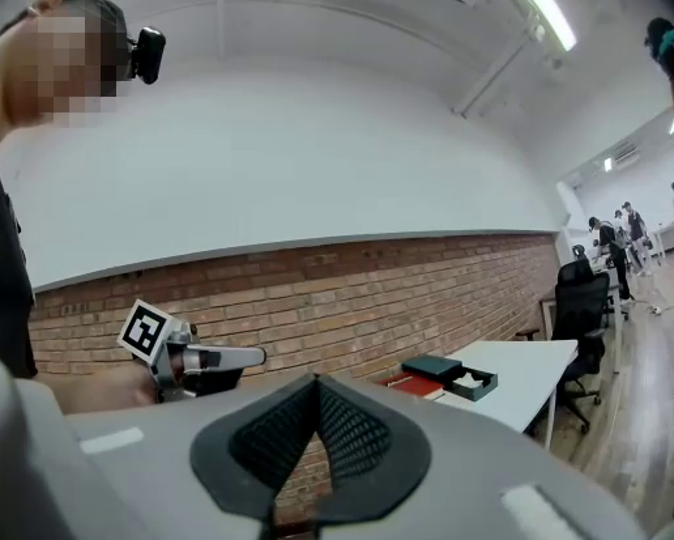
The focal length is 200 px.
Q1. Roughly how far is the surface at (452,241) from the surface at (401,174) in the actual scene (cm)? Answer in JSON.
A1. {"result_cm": 55.3}

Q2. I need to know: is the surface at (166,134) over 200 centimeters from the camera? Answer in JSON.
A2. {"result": false}

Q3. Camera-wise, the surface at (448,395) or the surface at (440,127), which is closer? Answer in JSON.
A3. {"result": "surface at (448,395)"}

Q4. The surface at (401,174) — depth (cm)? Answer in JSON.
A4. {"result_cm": 102.1}

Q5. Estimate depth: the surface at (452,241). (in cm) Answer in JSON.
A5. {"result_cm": 121.0}

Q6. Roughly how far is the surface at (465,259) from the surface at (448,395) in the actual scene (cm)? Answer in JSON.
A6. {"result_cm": 92.0}

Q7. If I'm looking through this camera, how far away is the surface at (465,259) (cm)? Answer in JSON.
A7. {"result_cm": 121.1}

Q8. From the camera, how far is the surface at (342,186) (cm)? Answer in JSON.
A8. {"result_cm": 87.4}

